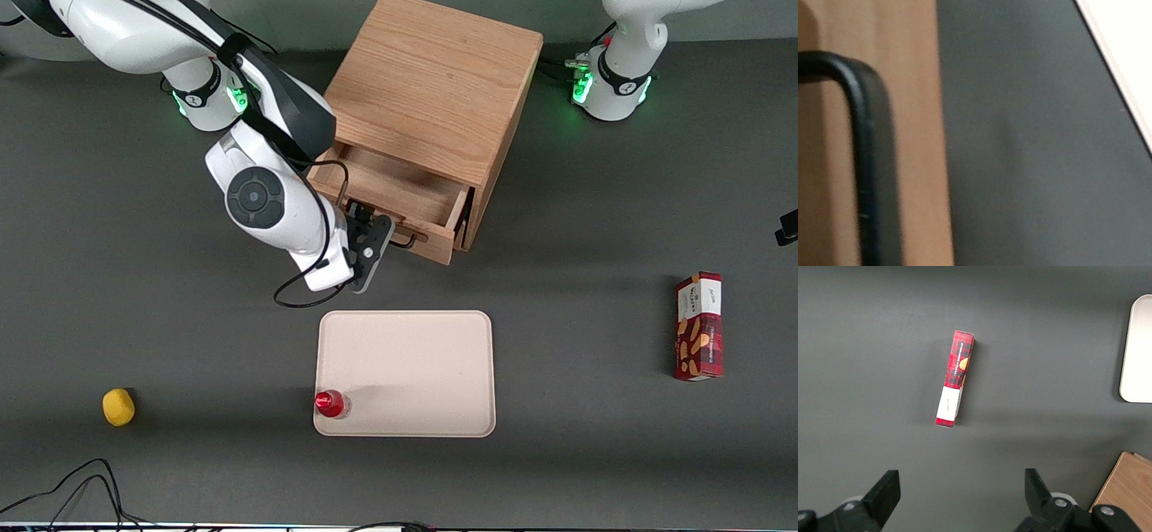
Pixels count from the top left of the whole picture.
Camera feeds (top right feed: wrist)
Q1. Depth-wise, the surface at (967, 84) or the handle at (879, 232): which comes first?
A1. The handle at (879, 232).

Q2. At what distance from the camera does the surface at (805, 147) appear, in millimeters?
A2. 165 millimeters.

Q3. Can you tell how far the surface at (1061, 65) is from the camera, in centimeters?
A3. 39.0 centimeters.

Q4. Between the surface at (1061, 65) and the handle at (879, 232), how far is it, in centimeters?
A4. 29.0 centimeters.

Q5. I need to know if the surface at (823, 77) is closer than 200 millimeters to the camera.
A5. Yes.

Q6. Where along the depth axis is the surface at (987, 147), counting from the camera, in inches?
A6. 16.4 inches.

